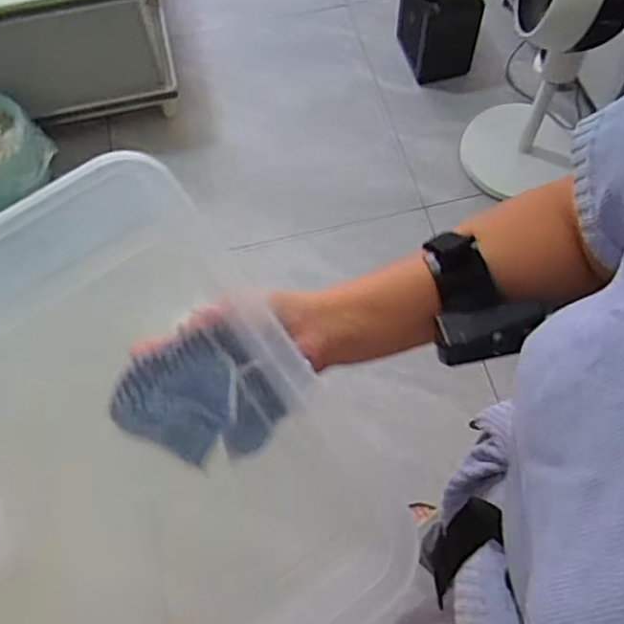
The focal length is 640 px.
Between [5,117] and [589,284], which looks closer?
[589,284]

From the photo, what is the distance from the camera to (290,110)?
196.3cm

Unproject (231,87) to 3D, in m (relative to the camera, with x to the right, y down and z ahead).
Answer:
(-0.253, -0.703, 1.972)

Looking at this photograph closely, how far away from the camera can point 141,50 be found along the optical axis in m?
1.734

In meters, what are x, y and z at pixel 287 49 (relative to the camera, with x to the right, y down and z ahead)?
(-0.079, -0.850, 2.031)

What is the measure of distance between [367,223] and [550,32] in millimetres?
660

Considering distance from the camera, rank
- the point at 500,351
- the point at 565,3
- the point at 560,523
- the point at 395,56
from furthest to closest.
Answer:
the point at 395,56 → the point at 565,3 → the point at 500,351 → the point at 560,523

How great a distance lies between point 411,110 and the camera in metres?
1.799

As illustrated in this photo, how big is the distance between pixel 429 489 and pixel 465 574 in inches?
36.64

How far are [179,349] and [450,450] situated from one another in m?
1.093

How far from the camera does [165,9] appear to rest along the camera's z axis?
1.996m

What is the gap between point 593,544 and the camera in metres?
0.285

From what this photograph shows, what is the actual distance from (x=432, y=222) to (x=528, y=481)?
4.595 ft

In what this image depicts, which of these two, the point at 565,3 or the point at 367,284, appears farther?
the point at 565,3

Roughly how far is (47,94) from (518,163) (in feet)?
4.303

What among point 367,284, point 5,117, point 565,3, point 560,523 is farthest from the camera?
point 5,117

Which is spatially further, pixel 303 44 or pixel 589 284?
pixel 303 44

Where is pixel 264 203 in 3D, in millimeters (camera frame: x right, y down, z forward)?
(-127, -292, 1703)

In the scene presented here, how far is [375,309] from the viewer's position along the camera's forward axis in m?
0.445

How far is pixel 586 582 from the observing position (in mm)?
283

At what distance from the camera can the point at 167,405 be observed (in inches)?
17.07

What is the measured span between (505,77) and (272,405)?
1.702 metres

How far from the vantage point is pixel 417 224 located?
66.41 inches
